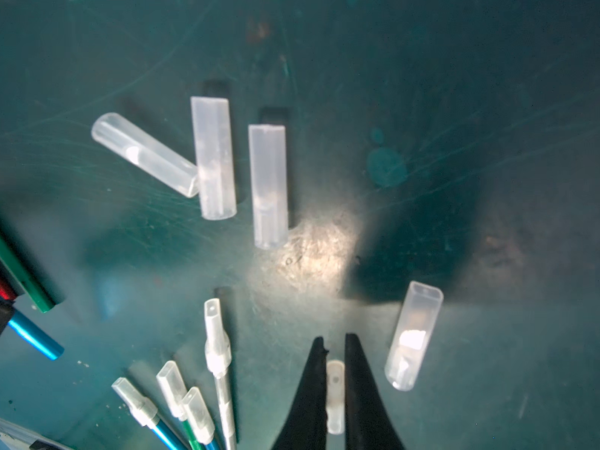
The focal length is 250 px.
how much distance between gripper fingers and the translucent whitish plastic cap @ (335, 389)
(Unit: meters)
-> 0.016 meters.
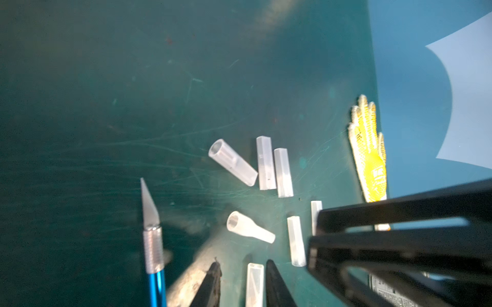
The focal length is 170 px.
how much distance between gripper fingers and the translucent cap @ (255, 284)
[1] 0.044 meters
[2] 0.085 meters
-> 1
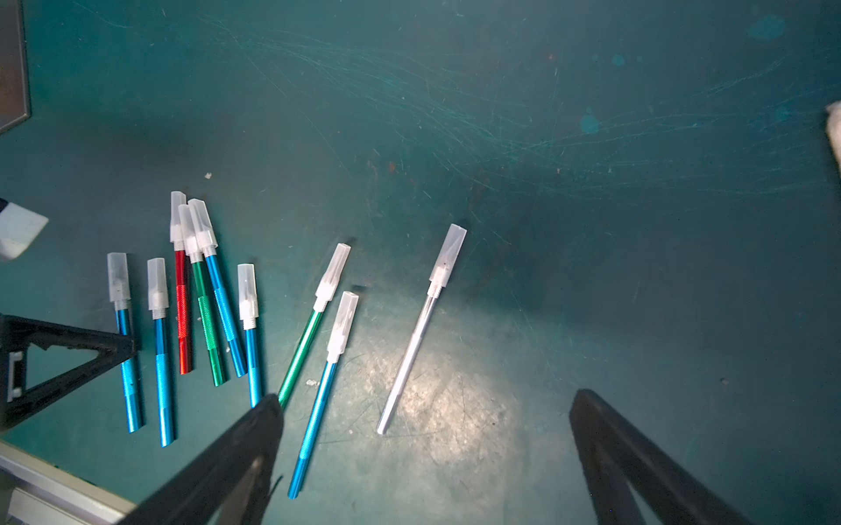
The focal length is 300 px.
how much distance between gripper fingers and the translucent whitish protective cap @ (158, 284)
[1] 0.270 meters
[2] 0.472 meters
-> 1
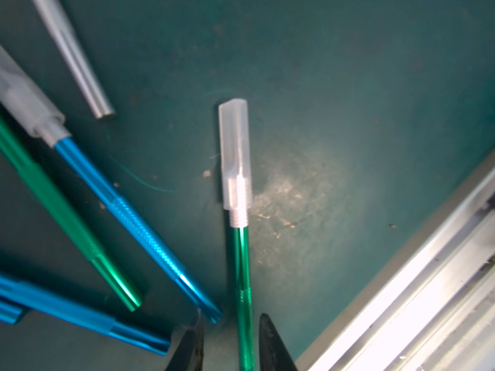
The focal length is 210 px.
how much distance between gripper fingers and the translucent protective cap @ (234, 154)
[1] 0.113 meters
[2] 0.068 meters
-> 2
